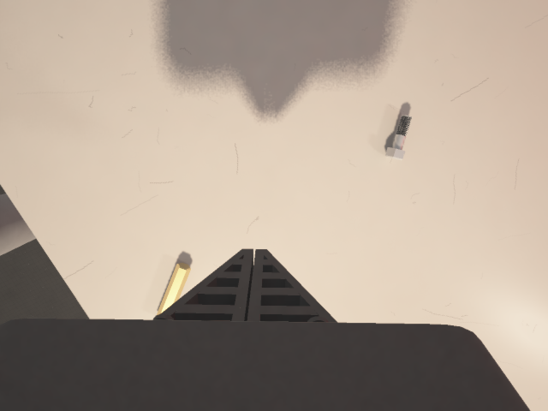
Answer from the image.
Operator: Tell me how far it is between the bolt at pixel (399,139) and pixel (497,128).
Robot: 6.3 cm.
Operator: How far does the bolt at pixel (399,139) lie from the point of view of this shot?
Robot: 17.8 cm.
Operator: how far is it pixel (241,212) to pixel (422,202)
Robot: 10.8 cm.
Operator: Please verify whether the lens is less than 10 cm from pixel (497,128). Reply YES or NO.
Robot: NO.
